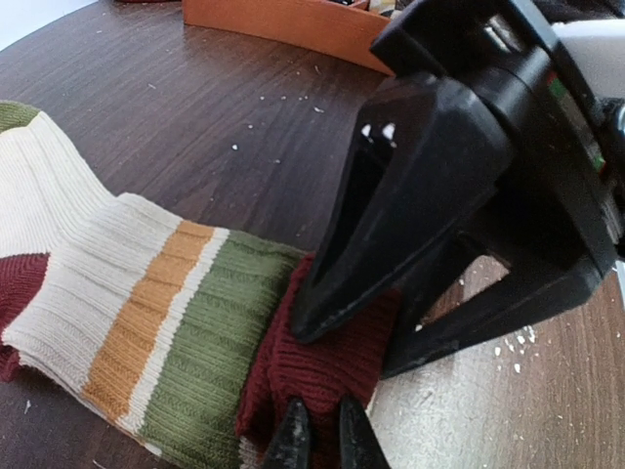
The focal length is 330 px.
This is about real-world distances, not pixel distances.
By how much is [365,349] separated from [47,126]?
22.1 cm

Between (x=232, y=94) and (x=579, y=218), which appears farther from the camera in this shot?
(x=232, y=94)

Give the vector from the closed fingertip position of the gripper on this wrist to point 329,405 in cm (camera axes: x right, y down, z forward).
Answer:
(0.1, -0.7, -1.0)

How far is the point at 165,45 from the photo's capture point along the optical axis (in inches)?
9.49

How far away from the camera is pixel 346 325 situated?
102 mm

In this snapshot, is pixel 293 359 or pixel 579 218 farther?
pixel 293 359

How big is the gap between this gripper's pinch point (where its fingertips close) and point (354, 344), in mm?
24

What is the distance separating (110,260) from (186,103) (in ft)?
0.42

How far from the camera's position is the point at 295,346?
0.09 m

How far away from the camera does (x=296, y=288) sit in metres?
0.11

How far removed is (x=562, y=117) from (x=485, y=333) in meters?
0.06

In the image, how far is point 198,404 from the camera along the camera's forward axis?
88 millimetres

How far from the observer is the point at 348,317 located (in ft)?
0.28

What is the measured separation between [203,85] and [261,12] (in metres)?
0.11

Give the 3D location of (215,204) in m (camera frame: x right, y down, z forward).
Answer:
(-0.049, -0.018, 0.147)

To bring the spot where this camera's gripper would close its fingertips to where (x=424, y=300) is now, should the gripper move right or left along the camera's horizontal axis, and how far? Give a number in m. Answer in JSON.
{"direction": "right", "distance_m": 0.035}

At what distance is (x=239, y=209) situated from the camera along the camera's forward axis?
0.15 metres

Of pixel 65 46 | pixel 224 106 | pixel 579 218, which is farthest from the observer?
pixel 65 46

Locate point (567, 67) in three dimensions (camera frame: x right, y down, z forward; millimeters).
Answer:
(53, -38, 50)

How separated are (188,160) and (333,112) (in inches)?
3.93

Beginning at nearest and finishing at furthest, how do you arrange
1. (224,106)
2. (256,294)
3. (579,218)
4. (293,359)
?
1. (579,218)
2. (293,359)
3. (256,294)
4. (224,106)

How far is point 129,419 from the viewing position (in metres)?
0.08

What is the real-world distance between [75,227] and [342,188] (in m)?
0.11

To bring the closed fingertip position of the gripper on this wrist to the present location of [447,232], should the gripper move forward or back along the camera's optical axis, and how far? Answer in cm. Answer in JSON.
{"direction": "back", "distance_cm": 2.7}

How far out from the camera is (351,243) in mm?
78

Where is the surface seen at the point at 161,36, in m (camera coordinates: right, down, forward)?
(-0.158, -0.204, 0.253)

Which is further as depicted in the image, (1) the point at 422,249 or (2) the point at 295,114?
(2) the point at 295,114
